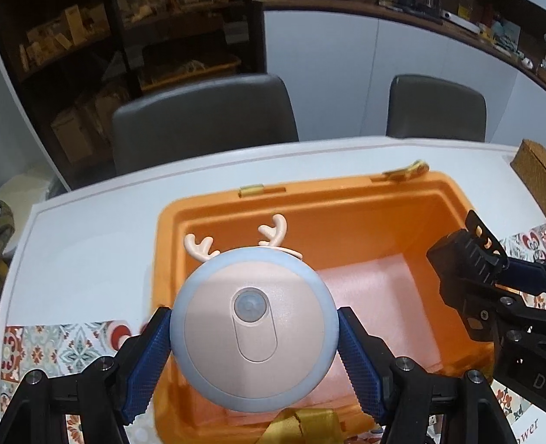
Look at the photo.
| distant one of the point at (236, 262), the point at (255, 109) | The point at (255, 109) |
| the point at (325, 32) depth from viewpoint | 0.66 m |
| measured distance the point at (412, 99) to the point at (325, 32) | 0.38 m |
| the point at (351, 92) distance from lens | 0.85 m |
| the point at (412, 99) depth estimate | 0.50 m |
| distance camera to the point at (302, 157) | 0.48 m |
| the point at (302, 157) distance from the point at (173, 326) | 0.43 m |
